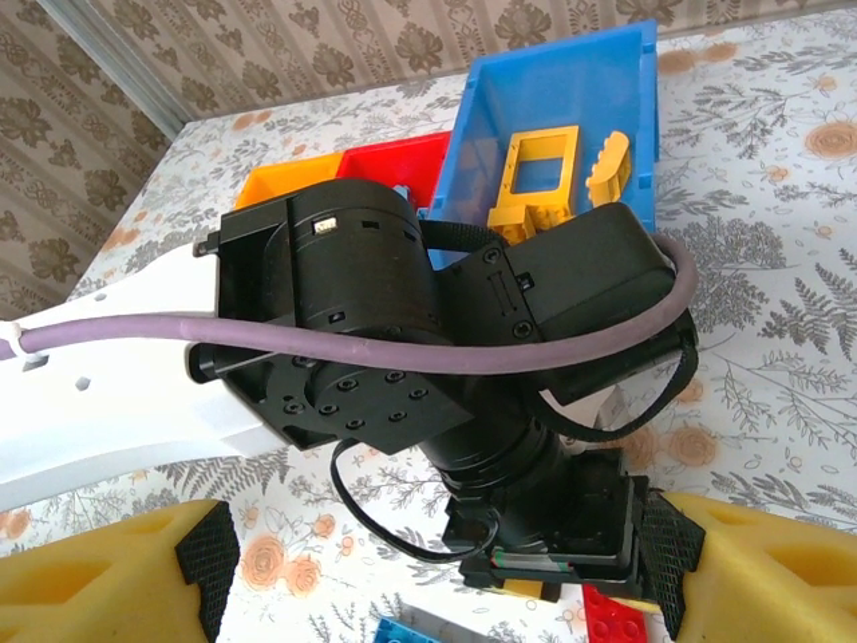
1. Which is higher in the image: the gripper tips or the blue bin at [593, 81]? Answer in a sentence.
In the image, the blue bin at [593, 81] appears higher than the gripper tips.
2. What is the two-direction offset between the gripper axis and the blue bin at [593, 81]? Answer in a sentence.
To center the blue bin at [593, 81] on the tool axis, the gripper moves 14.0 cm to the right and 7.0 cm up.
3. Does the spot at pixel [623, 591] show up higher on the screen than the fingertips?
No.
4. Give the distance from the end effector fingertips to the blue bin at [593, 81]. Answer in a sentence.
The distance from the fingertips to the blue bin at [593, 81] is 44.8 cm.
